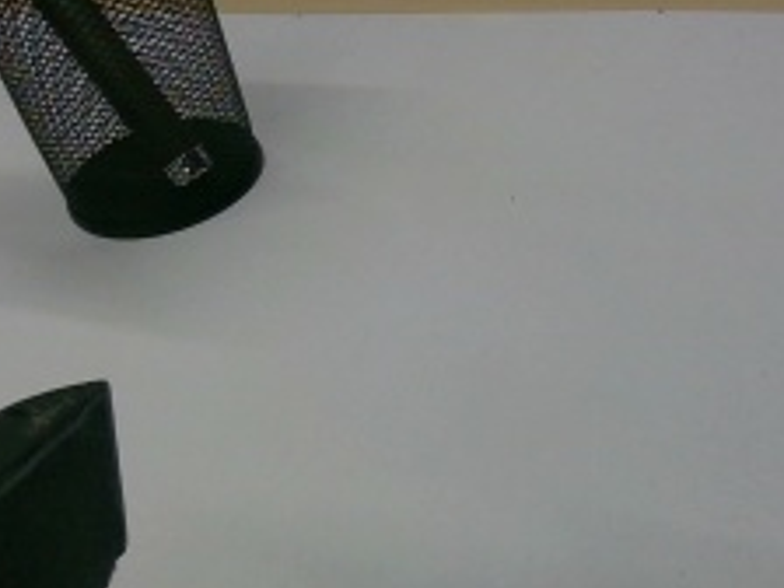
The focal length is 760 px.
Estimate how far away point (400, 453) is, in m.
0.202
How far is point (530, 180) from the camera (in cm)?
28.5
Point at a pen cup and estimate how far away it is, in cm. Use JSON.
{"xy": [92, 19], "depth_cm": 23.8}
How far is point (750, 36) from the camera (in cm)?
34.2
